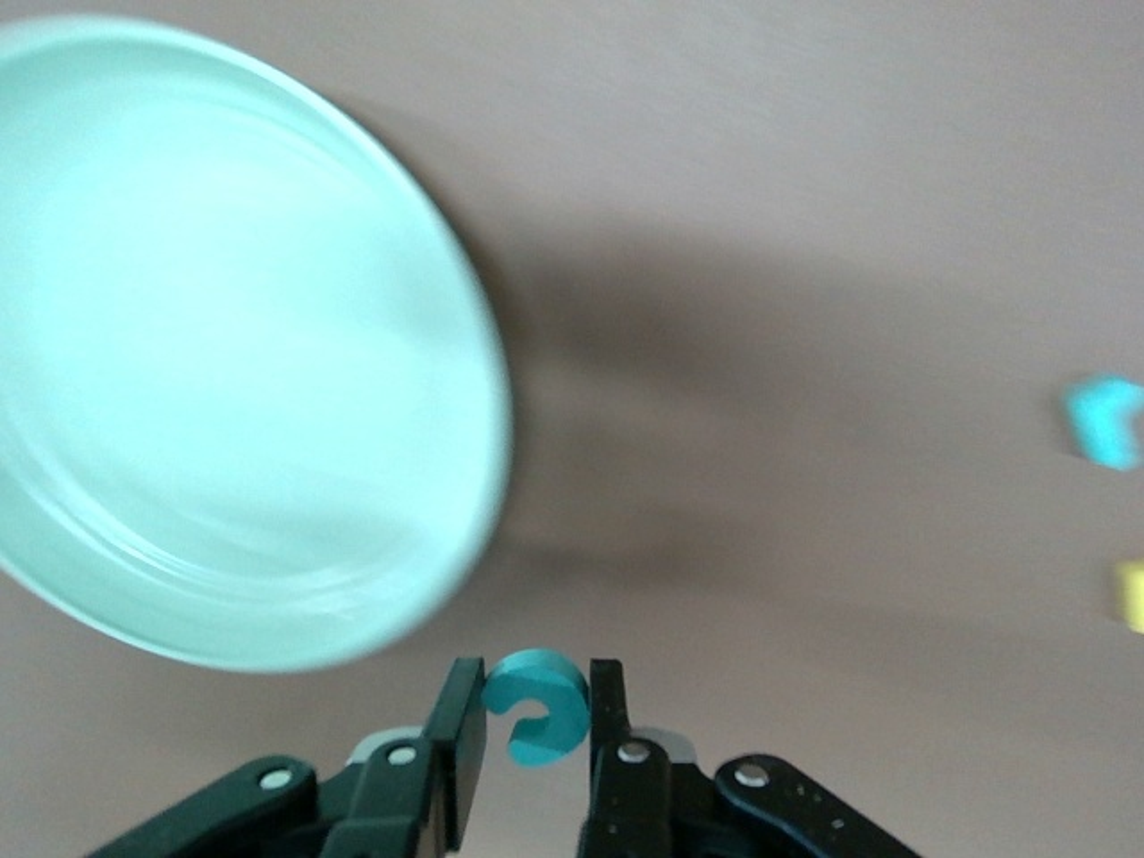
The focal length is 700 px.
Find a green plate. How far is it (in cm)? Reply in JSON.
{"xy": [217, 338], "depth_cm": 21.9}
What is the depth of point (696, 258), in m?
0.202
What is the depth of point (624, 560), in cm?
24.0
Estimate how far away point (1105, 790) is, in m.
0.255
